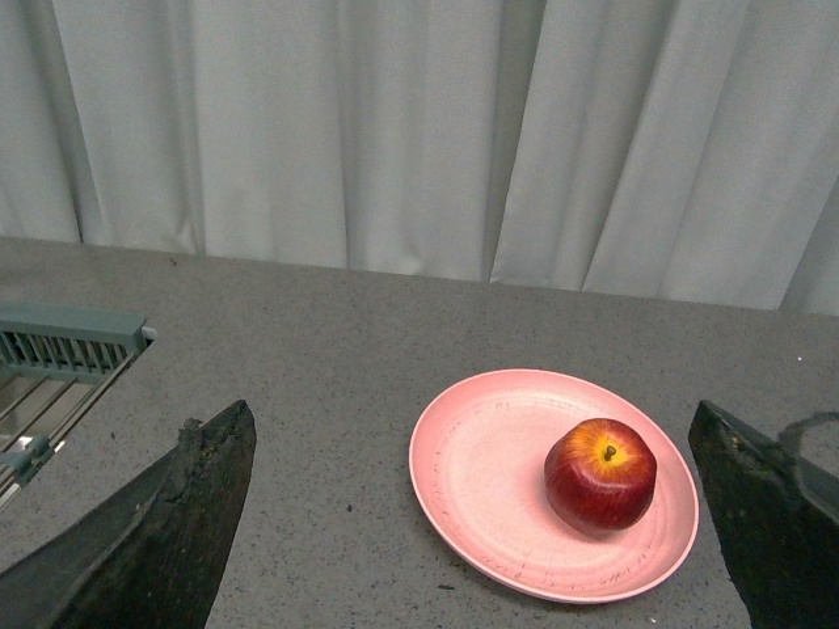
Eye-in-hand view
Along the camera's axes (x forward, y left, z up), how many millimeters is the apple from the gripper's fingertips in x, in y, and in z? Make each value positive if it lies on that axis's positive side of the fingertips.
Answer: (264, -118, -82)
